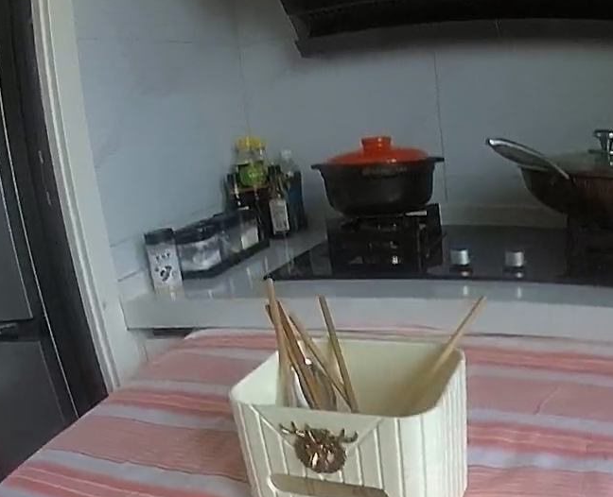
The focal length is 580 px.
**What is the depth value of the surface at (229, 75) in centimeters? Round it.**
143 centimetres

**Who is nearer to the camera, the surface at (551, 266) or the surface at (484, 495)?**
The surface at (484, 495)

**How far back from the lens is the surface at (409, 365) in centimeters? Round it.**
48 centimetres

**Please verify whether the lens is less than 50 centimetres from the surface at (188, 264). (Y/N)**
N

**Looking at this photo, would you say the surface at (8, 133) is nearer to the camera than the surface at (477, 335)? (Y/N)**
N

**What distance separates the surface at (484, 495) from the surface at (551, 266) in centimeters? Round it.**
57 centimetres

